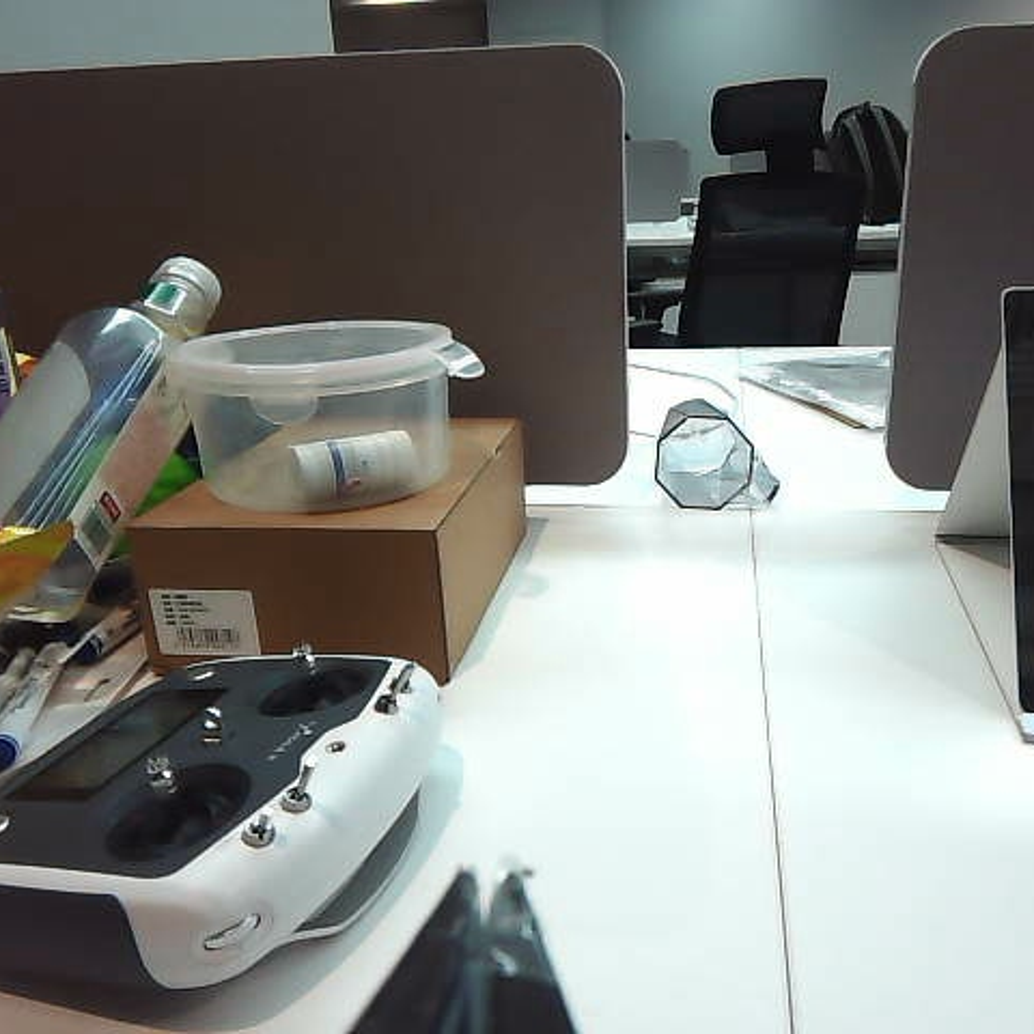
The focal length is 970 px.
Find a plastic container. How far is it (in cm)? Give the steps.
Pixel: (315, 414)
Edge pixels: (195, 428), (446, 405)
Apparent span = √((446 - 195)² + (428 - 405)²) = 252 px
Real span ≈ 14.2 cm
Depth = focal length × real span / apparent span = 970 × 14.2 / 252 = 54.7 cm
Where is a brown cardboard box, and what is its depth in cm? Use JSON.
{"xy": [401, 576], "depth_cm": 52.1}
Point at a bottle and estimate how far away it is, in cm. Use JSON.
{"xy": [76, 453], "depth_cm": 54.7}
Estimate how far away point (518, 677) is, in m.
0.54
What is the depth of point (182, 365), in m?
0.54
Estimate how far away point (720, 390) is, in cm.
121.7
